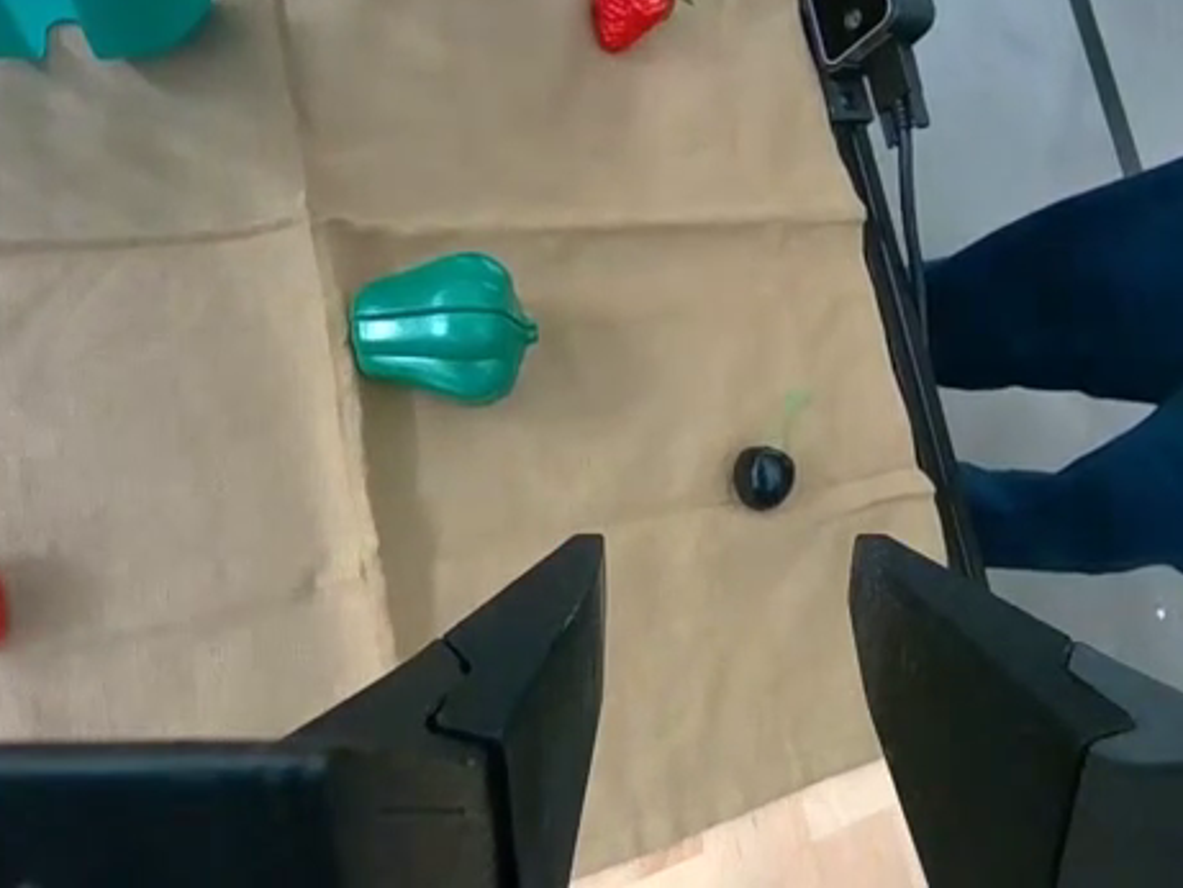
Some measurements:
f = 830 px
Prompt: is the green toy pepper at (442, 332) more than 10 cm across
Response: No.

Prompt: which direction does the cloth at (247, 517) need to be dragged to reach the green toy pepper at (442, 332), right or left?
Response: Right.

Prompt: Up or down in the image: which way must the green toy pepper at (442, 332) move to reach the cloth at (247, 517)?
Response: Down.

